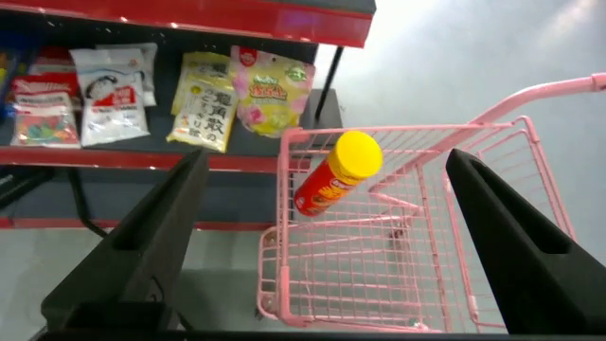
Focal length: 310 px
- Does the camera see the surface at (75,122) at a greater distance than the surface at (172,58)? (yes/no)
- No
- Could you tell me how far apart the surface at (575,132) and the surface at (172,58) really are?
- Roughly 1.963 m
- the surface at (246,204) or the surface at (575,132) nearer to camera
- The surface at (246,204)
